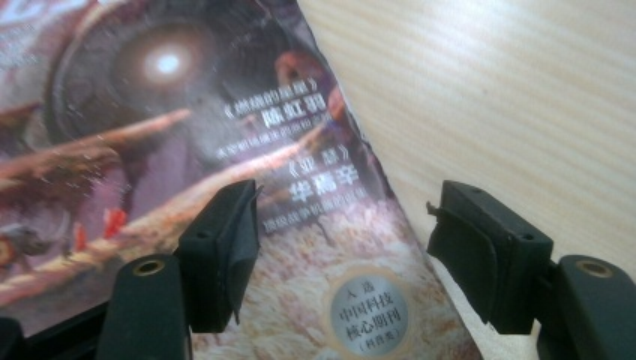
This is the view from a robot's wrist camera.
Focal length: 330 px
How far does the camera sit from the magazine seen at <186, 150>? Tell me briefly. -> Close to 12.6cm.
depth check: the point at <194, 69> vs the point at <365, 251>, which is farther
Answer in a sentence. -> It would be the point at <194, 69>.
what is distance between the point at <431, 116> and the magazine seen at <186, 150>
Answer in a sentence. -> I'd say 10.2cm.
